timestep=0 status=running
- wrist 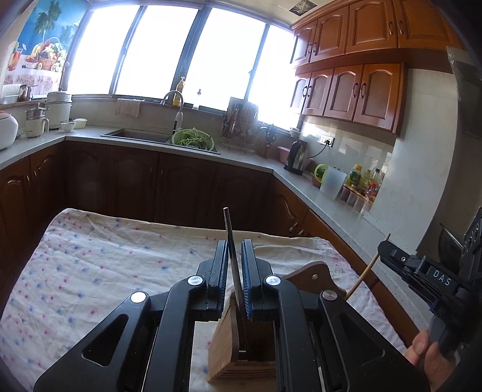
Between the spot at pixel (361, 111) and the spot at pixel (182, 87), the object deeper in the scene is the spot at pixel (182, 87).
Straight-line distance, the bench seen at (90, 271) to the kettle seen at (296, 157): 1.29m.
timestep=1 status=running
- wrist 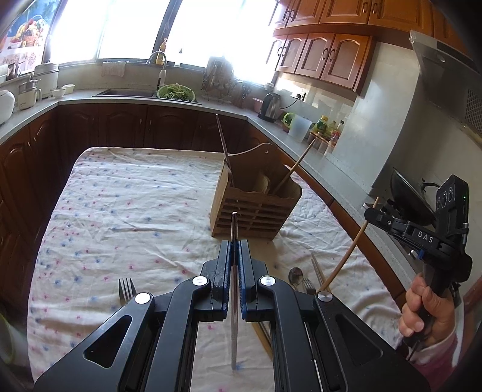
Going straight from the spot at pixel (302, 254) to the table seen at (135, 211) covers 0.37m.
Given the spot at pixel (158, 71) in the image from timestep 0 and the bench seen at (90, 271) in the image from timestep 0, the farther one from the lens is the spot at pixel (158, 71) in the image from timestep 0.
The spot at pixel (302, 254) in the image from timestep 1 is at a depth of 0.39m.
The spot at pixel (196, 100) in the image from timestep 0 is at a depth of 1.45m.
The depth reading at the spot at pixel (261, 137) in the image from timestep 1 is 1.12m.
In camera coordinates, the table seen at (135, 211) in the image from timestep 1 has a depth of 0.34m.
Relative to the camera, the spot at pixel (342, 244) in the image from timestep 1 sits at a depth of 0.45m.
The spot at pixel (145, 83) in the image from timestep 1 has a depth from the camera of 1.29m.
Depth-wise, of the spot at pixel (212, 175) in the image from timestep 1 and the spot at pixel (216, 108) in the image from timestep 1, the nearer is the spot at pixel (212, 175) in the image from timestep 1.
